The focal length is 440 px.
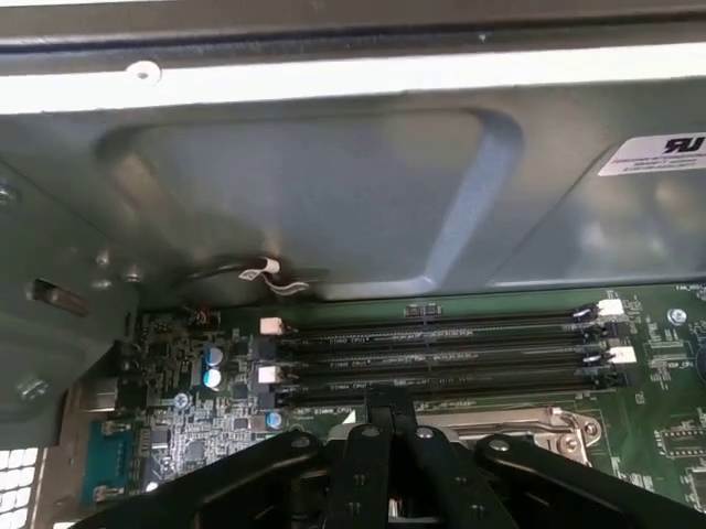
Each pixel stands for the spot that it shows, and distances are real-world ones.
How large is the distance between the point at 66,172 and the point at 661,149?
5.33 inches

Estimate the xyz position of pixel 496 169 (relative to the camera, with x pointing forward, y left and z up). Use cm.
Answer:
(10.7, -3.5, 2.5)

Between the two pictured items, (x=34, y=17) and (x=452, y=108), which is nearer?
(x=34, y=17)

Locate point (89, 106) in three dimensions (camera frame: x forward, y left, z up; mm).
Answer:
(62, 38, 23)

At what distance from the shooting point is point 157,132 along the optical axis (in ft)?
0.287

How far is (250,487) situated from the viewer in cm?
9.2

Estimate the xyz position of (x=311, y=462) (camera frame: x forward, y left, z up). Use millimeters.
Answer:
(104, 10, -46)

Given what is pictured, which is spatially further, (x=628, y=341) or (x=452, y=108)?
(x=628, y=341)

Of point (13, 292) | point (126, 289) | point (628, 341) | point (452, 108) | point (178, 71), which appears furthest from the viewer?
point (628, 341)

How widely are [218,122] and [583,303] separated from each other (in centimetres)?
18.1

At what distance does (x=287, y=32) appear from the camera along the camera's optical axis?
64 mm

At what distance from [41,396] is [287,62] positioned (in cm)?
13.0

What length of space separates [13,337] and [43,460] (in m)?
0.067

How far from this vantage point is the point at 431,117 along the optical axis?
8.9cm

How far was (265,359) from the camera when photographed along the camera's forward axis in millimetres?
181

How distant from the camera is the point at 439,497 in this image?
3.34 inches

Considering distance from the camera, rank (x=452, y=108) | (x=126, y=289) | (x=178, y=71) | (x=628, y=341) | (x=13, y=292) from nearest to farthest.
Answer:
(x=178, y=71) → (x=452, y=108) → (x=13, y=292) → (x=126, y=289) → (x=628, y=341)

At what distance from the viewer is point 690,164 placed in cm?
10.7

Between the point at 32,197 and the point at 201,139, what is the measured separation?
45 millimetres

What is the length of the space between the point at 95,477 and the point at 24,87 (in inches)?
6.46

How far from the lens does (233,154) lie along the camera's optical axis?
0.098 meters

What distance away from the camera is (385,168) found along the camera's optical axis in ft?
0.356
